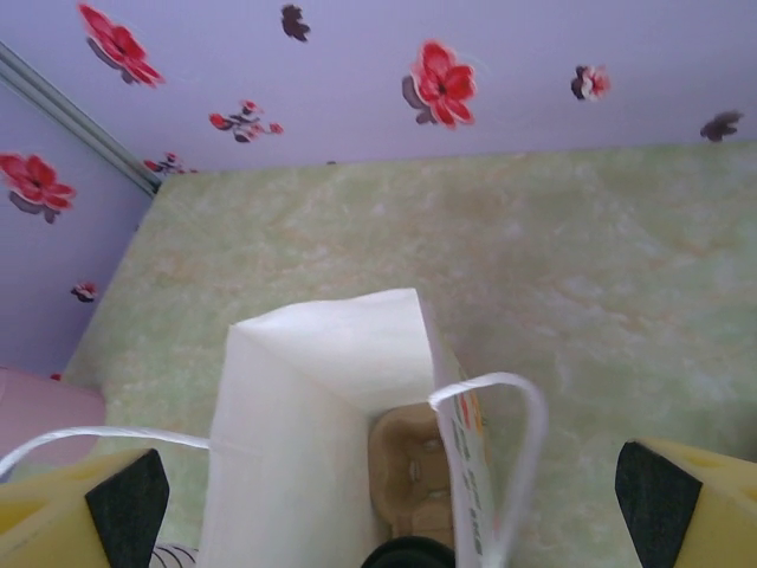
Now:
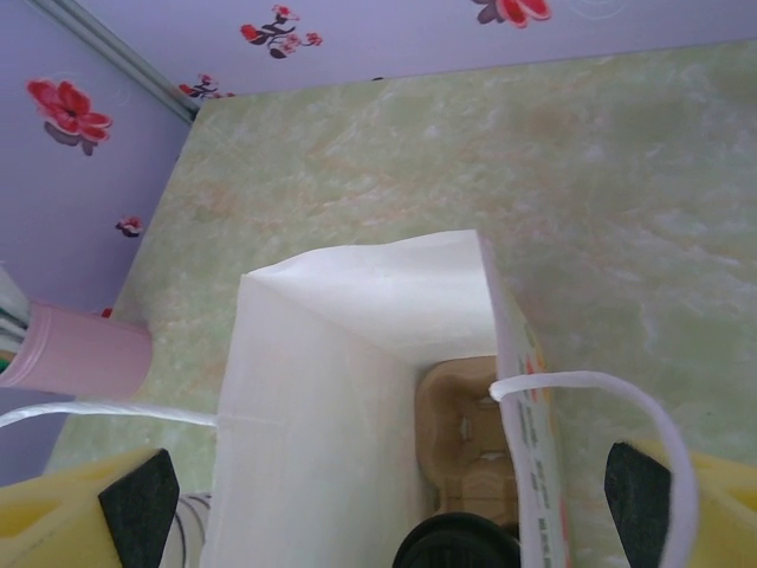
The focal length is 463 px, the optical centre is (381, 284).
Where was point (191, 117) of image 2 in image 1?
[153, 190]
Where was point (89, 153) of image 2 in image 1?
[51, 221]
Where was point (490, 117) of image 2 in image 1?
[428, 199]
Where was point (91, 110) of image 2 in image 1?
[57, 182]
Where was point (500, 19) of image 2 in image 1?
[434, 121]
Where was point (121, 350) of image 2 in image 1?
[74, 414]
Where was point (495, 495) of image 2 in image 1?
[440, 526]
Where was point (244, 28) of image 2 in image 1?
[212, 117]
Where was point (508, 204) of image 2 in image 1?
[445, 271]
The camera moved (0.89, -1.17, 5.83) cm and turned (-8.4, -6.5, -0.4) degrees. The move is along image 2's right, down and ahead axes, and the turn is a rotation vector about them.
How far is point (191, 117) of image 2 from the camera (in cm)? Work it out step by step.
Same point in image 1: (153, 190)
Lens distortion: small
Corrected for the turn = (153, 190) rotated by (8.4, 6.5, 0.4) degrees = (208, 122)
Shift in x = 208 - 191 = 17 px
Pixels from centre = 208 - 381 = -173 px
Depth = (focal length * move right - pixels from centre * move ahead) / shift = (463 * 0.89 - (-173) * 5.83) / 17 = (412.07 - (-1008.59)) / 17 = 1420.66 / 17 = 83.6 cm
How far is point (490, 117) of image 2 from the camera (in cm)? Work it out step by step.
Same point in image 1: (428, 199)
Lens distortion: small
Corrected for the turn = (428, 199) rotated by (8.4, 6.5, 0.4) degrees = (486, 124)
Shift in y = 124 - 117 = 7 px, too small to triangulate
Depth ~ 50.9 cm
